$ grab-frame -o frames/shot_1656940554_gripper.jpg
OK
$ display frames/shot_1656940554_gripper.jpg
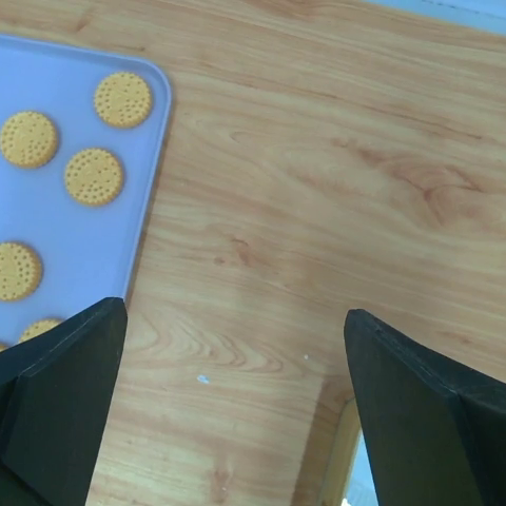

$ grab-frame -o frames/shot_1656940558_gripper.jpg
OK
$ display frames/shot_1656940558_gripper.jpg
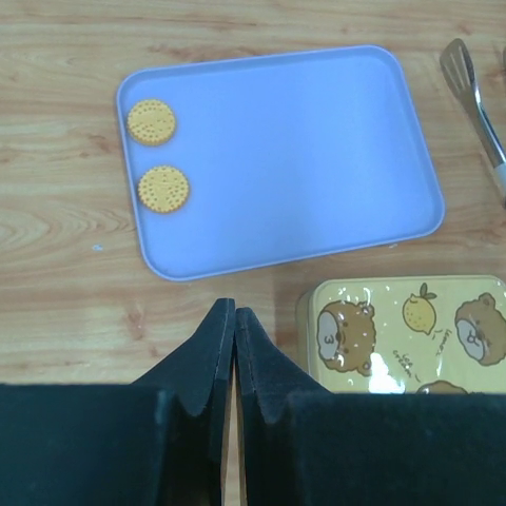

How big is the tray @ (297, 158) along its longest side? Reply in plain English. I make the tray @ (297, 158) about 31.4 centimeters.
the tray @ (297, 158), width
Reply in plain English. The tray @ (297, 158): about 22.1 centimeters.
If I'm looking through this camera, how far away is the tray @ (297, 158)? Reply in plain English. Estimated at 46.7 centimeters.
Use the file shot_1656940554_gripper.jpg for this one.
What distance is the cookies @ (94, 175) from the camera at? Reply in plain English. That's 37.8 centimeters.
